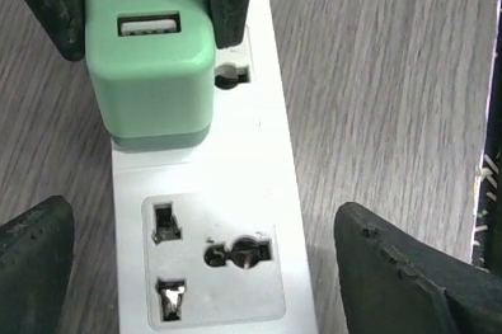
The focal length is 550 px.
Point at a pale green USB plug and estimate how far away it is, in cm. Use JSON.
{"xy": [150, 37], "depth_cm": 10.7}
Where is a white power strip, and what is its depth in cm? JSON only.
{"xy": [217, 319], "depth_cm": 13.2}
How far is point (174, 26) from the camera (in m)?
0.110
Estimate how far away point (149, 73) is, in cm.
10.6
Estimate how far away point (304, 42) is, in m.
0.191
